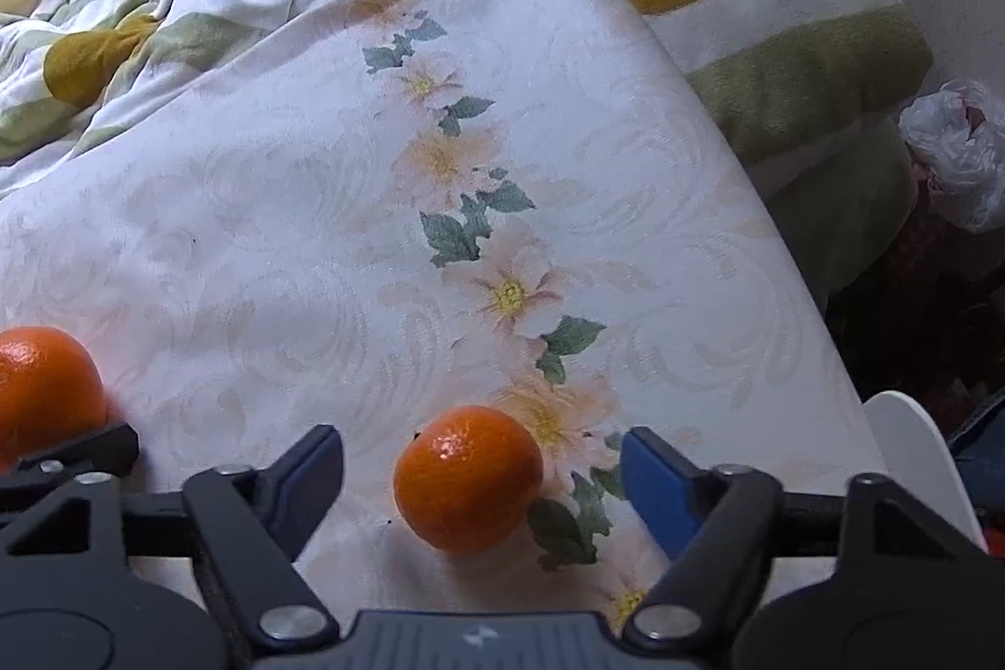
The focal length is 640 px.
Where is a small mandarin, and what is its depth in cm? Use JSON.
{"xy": [468, 478], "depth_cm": 13.8}
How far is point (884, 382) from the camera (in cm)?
56.5
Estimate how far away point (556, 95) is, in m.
0.22
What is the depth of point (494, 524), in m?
0.14
